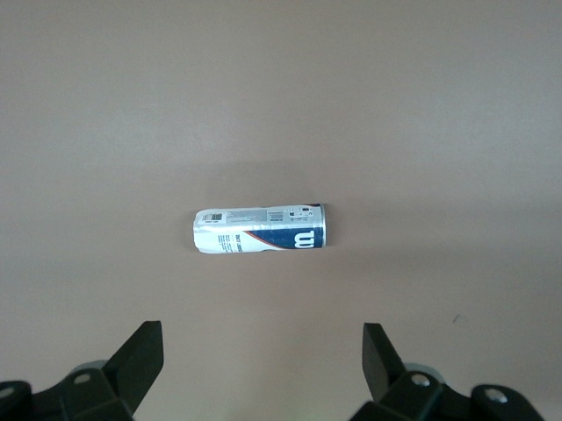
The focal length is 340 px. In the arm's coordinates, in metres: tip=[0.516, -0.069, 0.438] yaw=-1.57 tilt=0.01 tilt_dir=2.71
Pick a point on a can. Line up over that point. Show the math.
Can: pixel (293, 227)
Spot straight below the gripper: (278, 230)
Error right in the picture ≈ 0.023 m
Error up in the picture ≈ 0.004 m
Picture right, in the arm's axes = (cos(yaw), sin(yaw)) = (cos(-1.57), sin(-1.57)) = (0.001, -1.000)
Picture up, in the arm's axes = (-sin(yaw), cos(yaw)) = (1.000, 0.001)
Move = error right * picture right + error up * picture up = 0.023 * (0.001, -1.000) + 0.004 * (1.000, 0.001) = (0.004, -0.023) m
Goal = tip + move = (0.516, -0.069) + (0.004, -0.023) = (0.520, -0.092) m
Distance to move = sqrt(0.004^2 + (-0.023)^2) = 0.023 m
Lined up to begin with (within 0.02 m)? 0.023 >= 0.02, so no
